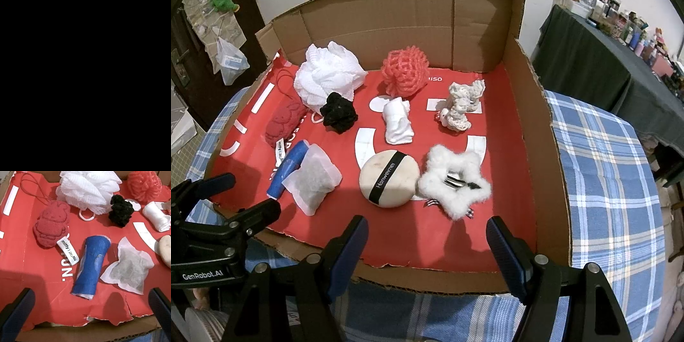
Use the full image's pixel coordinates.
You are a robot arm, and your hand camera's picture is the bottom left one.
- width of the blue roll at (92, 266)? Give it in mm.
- Approx. 24 millimetres.
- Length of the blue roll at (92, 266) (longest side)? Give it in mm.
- Approx. 76 millimetres.
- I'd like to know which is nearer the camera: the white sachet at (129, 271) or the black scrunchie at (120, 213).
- The white sachet.
